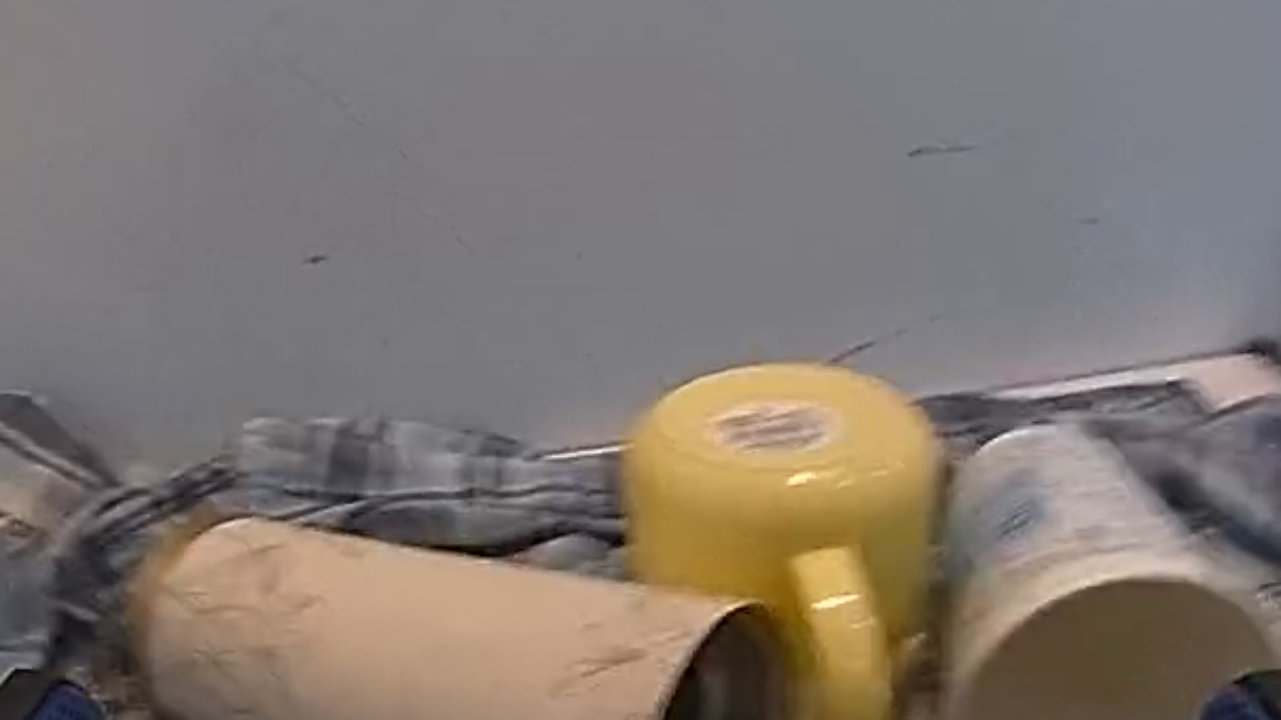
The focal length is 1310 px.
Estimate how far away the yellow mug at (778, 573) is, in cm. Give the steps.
Real span ≈ 7.8 cm
Edge pixels: (630, 561), (928, 587)
Span in the image = √((928 − 630)² + (587 − 561)²) = 299 px
Depth = focal length × real span ÷ span in the image = 1310 × 7.8 ÷ 299 = 34.2 cm
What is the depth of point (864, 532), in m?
0.32
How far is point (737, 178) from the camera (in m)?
0.52
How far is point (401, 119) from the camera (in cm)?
48.0
